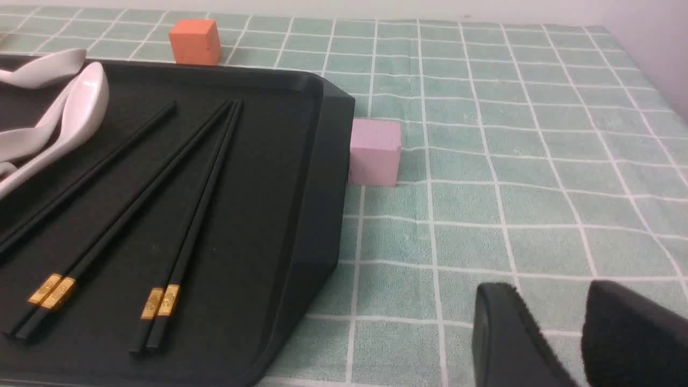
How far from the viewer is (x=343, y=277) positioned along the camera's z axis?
0.285 m

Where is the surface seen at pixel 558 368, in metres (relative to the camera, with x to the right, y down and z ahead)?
(0.034, 0.028, 0.079)

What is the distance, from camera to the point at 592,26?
22.03 inches

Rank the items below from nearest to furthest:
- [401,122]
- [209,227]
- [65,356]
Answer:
[65,356] → [209,227] → [401,122]

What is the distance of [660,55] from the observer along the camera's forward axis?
570mm

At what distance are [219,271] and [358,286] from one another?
0.081m

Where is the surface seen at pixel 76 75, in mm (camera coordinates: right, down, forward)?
(-228, -104, 415)

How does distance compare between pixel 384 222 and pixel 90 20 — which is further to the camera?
pixel 90 20

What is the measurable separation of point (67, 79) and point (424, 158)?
1.010 ft

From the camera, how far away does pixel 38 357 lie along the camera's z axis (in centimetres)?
24.0

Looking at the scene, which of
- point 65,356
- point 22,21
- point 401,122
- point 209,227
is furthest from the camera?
point 22,21

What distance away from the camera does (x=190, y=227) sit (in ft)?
0.992

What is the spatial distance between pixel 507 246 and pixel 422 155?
0.334 feet

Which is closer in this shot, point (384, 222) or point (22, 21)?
point (384, 222)

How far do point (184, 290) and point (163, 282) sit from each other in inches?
0.48

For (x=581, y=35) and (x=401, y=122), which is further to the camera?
(x=581, y=35)

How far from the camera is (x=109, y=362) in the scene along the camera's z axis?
23.9cm

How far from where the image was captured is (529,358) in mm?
82

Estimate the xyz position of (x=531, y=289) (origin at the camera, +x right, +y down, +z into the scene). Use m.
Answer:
(0.107, 0.053, 0.281)

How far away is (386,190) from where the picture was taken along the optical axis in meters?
0.342

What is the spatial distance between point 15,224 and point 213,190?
0.396 ft

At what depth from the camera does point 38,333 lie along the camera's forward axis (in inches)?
9.83

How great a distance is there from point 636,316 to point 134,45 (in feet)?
1.680
